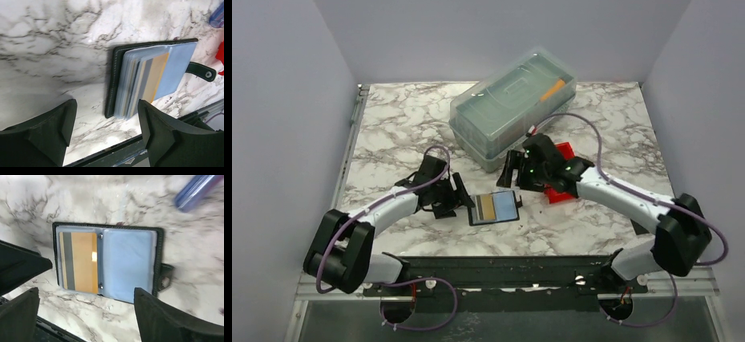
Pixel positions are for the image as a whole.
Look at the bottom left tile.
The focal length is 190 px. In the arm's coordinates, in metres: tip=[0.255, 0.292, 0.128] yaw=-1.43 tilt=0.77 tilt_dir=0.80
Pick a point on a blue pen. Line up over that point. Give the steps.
Blue pen: at (204, 177)
Where the gripper would land: (131, 263)
Error right in the picture ~ 0.068 m
Error up in the picture ~ 0.089 m
Picture right, in the arm's axes = (cos(yaw), sin(yaw)) = (cos(-1.43), sin(-1.43)) = (0.140, -0.990)
Picture up, in the arm's axes = (-sin(yaw), cos(yaw)) = (0.990, 0.140)
Move = error right * picture right + error up * picture up = 0.068 * (0.140, -0.990) + 0.089 * (0.990, 0.140) = (0.098, -0.055) m
Goal = tip + move = (0.255, 0.292) + (0.098, -0.055) = (0.353, 0.237) m
Length of the move = sqrt(0.098**2 + (-0.055)**2) = 0.112 m
Already lined up (within 0.02 m)? 0.112 >= 0.02, so no
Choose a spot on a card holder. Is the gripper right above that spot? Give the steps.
Card holder: at (158, 254)
Where the gripper would land: (131, 263)
Error right in the picture ~ 0.031 m
Error up in the picture ~ 0.014 m
Picture right, in the arm's axes = (cos(yaw), sin(yaw)) = (cos(-1.43), sin(-1.43)) = (0.140, -0.990)
Picture up, in the arm's axes = (-sin(yaw), cos(yaw)) = (0.990, 0.140)
Move = error right * picture right + error up * picture up = 0.031 * (0.140, -0.990) + 0.014 * (0.990, 0.140) = (0.018, -0.029) m
Goal = tip + move = (0.255, 0.292) + (0.018, -0.029) = (0.273, 0.263) m
Length of the move = sqrt(0.018**2 + (-0.029)**2) = 0.034 m
Lined up (within 0.02 m)? 0.034 >= 0.02, so no
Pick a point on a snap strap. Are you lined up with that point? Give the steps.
Snap strap: at (165, 277)
Where the gripper would land: (131, 263)
Error right in the picture ~ 0.040 m
Error up in the picture ~ -0.014 m
Picture right, in the arm's axes = (cos(yaw), sin(yaw)) = (cos(-1.43), sin(-1.43)) = (0.140, -0.990)
Picture up, in the arm's axes = (-sin(yaw), cos(yaw)) = (0.990, 0.140)
Move = error right * picture right + error up * picture up = 0.040 * (0.140, -0.990) + (-0.014) * (0.990, 0.140) = (-0.008, -0.042) m
Goal = tip + move = (0.255, 0.292) + (-0.008, -0.042) = (0.247, 0.250) m
Length of the move = sqrt((-0.008)**2 + (-0.042)**2) = 0.043 m
Lined up (within 0.02 m)? 0.043 >= 0.02, so no
